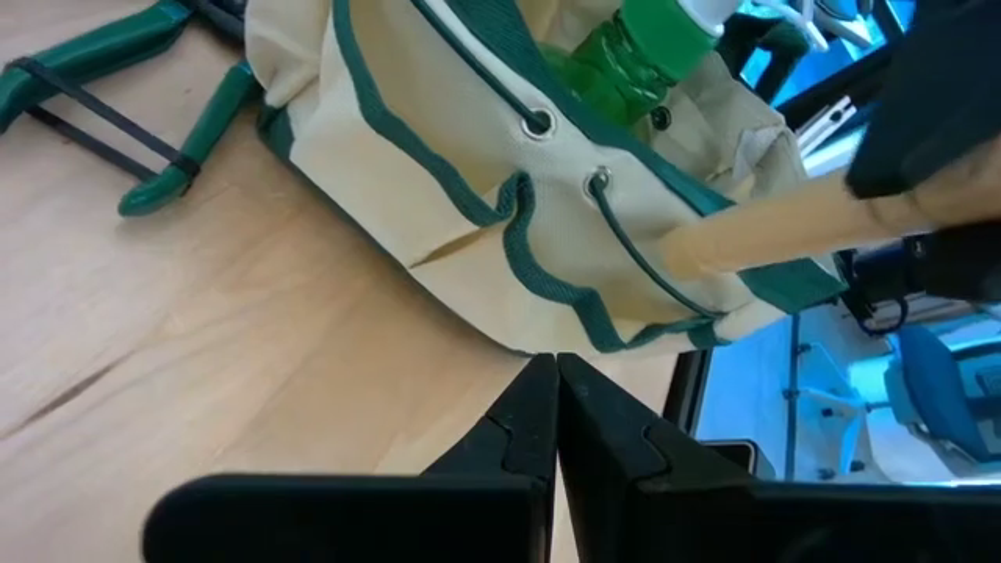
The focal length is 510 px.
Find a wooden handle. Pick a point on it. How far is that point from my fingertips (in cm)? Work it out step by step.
Where the fingertips would meet: pixel (552, 375), depth ≈ 11.0 cm
Wooden handle: pixel (810, 221), depth ≈ 10.4 cm
Ahead = object depth - fingertip depth = 10.4 - 11.0 = -0.6 cm
Right of the fingertips ≈ 5.3 cm
Down from the fingertips ≈ -3.3 cm
Total distance = √(ahead² + right² + down²) = √((-0.6)² + 5.3² + (-3.3)²) = 6.3 cm
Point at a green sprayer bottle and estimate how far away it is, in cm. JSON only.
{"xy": [642, 52], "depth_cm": 16.9}
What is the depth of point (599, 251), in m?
0.158
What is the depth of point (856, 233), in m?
0.097
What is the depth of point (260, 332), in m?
0.182
